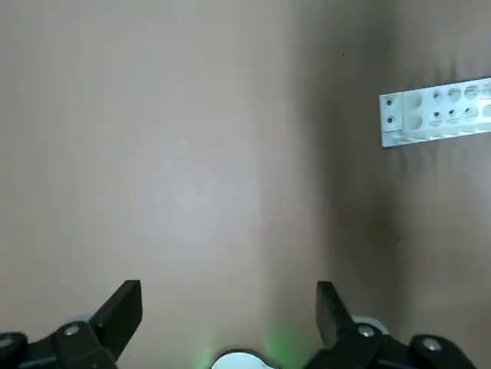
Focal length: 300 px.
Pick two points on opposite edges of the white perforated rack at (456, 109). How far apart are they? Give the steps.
Actual size ≈ 9.8 cm
Edge pixels: (432, 87), (440, 138)
Apparent size = √((440 - 432)² + (138 - 87)²) = 52 px
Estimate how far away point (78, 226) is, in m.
0.648
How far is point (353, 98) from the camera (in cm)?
57.0
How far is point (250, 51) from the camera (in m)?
0.555
